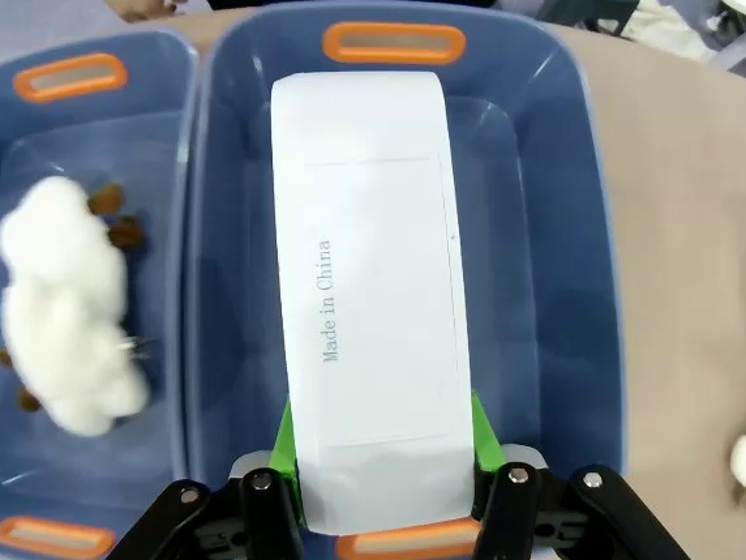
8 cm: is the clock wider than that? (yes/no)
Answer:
no
